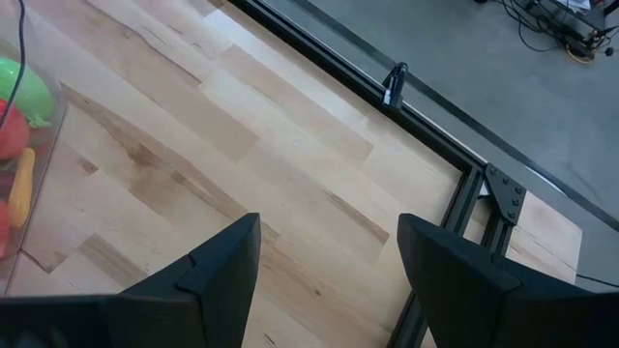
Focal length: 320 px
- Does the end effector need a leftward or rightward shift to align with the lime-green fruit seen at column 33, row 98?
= left
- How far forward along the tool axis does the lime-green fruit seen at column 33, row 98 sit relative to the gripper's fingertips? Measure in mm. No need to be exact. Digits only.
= 203
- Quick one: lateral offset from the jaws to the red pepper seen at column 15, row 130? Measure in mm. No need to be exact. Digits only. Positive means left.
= 245
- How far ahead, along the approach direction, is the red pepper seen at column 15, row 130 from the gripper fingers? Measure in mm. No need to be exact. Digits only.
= 149
